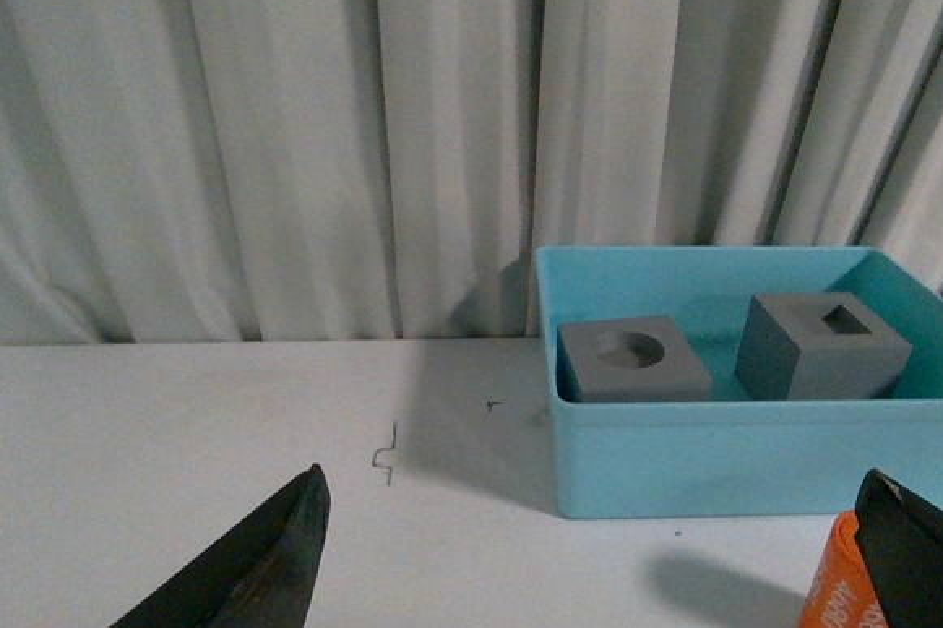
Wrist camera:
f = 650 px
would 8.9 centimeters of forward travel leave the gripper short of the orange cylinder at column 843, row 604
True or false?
true
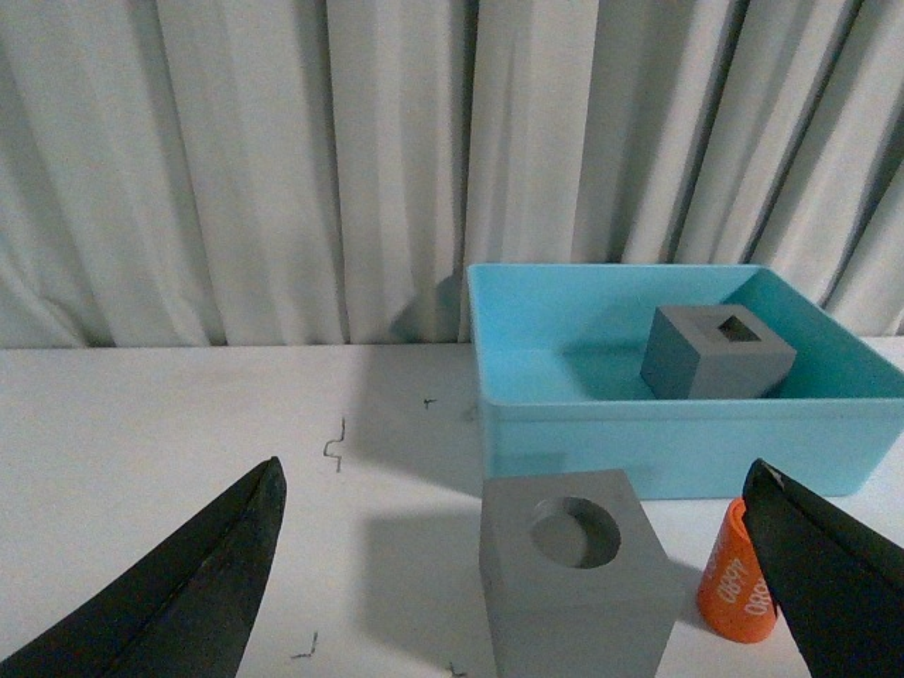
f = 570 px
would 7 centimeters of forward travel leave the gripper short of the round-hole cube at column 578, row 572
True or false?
true
